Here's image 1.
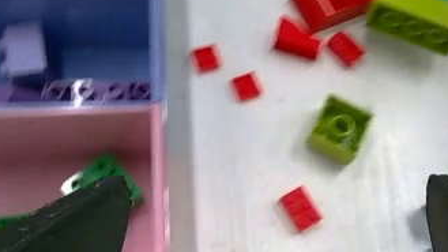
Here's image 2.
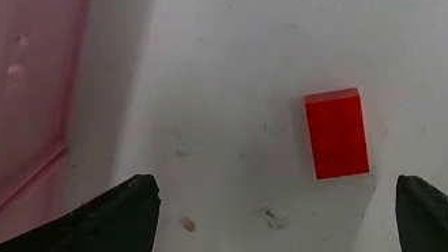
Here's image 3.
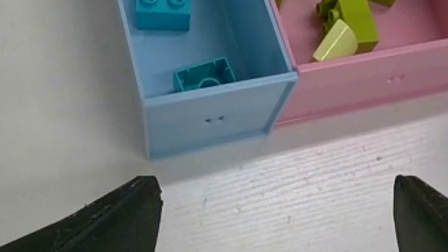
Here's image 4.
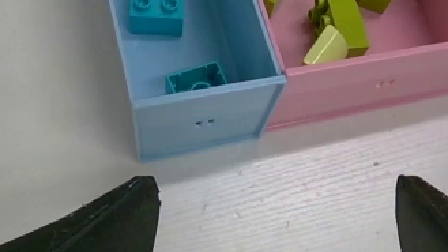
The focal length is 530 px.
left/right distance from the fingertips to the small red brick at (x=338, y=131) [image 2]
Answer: Right: 0.019 m.
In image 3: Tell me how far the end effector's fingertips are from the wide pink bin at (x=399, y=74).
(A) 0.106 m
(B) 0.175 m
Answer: B
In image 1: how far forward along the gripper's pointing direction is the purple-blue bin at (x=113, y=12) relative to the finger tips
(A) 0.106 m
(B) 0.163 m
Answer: B
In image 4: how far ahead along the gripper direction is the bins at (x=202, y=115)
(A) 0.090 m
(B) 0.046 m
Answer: A
